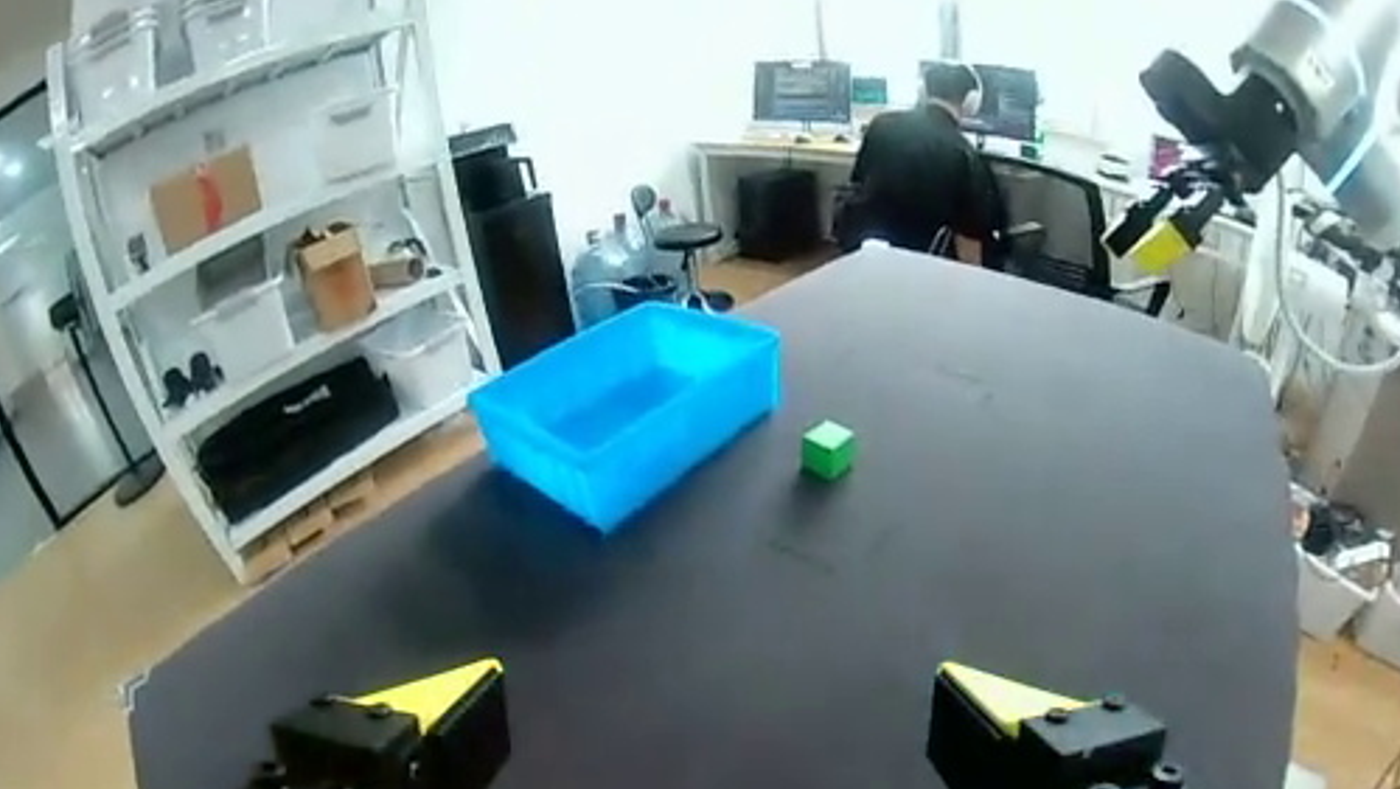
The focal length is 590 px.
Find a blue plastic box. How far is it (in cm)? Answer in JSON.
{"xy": [629, 374], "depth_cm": 59.2}
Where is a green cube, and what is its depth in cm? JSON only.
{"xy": [831, 442], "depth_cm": 44.1}
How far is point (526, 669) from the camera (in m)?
0.320
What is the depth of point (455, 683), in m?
0.094
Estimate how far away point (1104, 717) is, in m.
0.069
